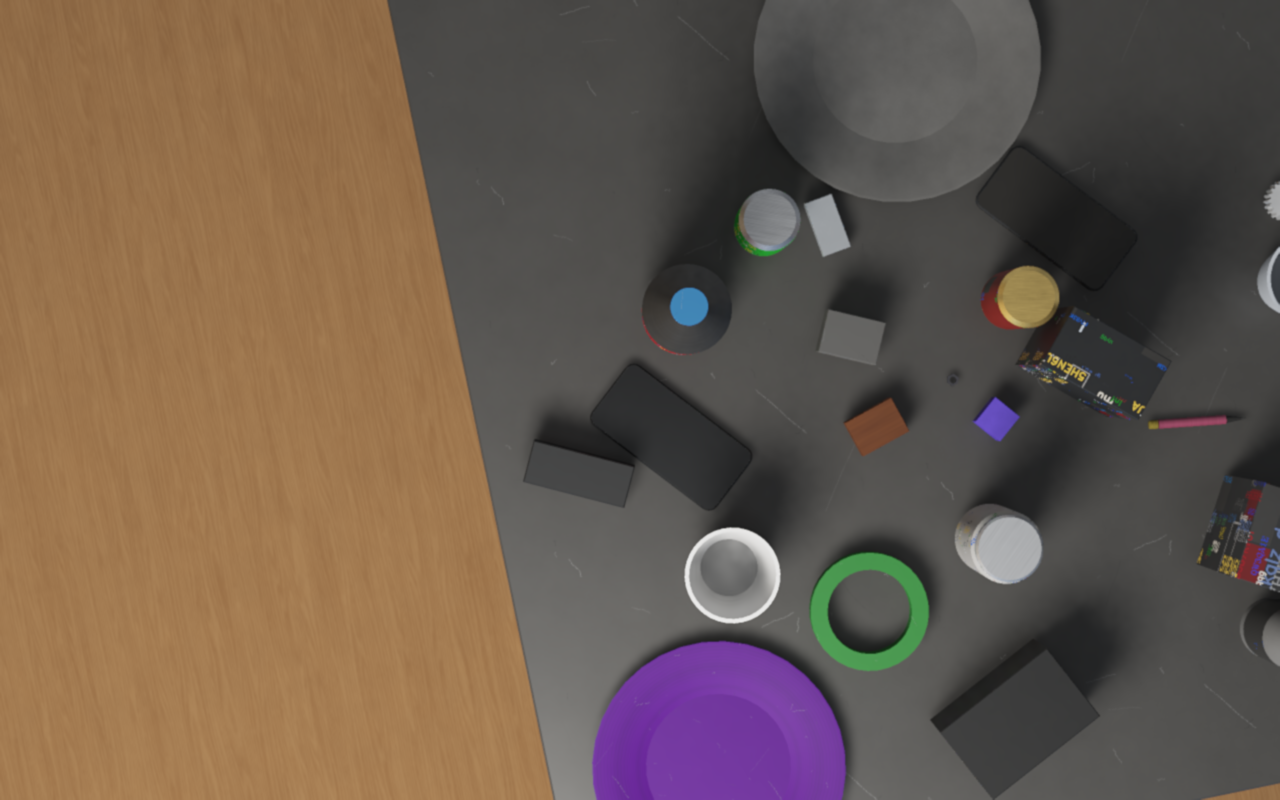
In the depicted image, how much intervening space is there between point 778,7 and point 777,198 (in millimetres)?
212

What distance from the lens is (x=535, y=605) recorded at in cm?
266.4

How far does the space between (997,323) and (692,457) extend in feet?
0.979

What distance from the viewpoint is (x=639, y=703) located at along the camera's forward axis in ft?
8.705

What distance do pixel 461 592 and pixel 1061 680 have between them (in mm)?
1101

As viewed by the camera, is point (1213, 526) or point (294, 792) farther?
point (294, 792)

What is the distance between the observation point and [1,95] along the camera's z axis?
3.501 metres

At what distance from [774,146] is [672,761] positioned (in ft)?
1.850

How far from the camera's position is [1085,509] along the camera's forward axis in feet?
8.738

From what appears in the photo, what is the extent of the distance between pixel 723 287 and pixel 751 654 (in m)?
0.372

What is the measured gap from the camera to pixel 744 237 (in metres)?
2.531

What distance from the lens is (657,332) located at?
8.074 feet

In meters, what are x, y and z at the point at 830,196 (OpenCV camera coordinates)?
(0.171, -0.183, 2.641)

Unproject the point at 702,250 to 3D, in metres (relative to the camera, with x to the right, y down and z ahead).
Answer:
(0.057, -0.135, 2.661)

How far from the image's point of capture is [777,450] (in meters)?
2.663

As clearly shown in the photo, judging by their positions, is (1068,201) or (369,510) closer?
(1068,201)

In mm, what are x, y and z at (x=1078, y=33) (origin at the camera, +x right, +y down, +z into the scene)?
(396, -331, 2658)

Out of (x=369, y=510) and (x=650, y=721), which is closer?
(x=650, y=721)

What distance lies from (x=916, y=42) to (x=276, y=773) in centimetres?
133.8

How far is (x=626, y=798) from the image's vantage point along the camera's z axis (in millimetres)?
2655

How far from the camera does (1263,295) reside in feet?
8.628
